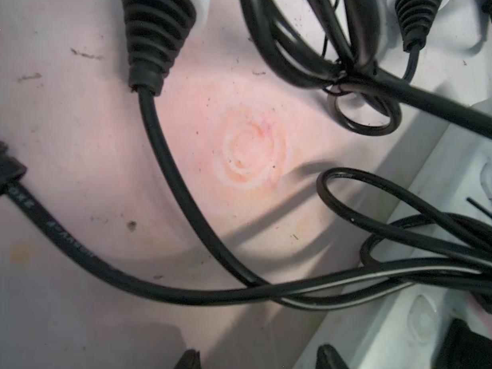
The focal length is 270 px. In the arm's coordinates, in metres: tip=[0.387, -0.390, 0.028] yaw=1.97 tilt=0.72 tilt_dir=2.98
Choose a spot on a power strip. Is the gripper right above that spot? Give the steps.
Power strip: at (385, 336)
Where the gripper would land: (245, 343)
Error right in the picture ≈ 0.039 m
Error up in the picture ≈ 0.006 m
Picture right, in the arm's axes = (cos(yaw), sin(yaw)) = (cos(1.97), sin(1.97)) = (-0.389, 0.921)
Picture up, in the arm's axes = (-sin(yaw), cos(yaw)) = (-0.921, -0.389)
Move = error right × picture right + error up × picture up = 0.039 × (-0.389, 0.921) + 0.006 × (-0.921, -0.389) = (-0.021, 0.034) m
Goal = tip + move = (0.387, -0.390) + (-0.021, 0.034) = (0.366, -0.356) m
Length of the move = √((-0.021)² + 0.034²) = 0.040 m
Lined up (within 0.02 m)? 0.040 ≥ 0.02, so no
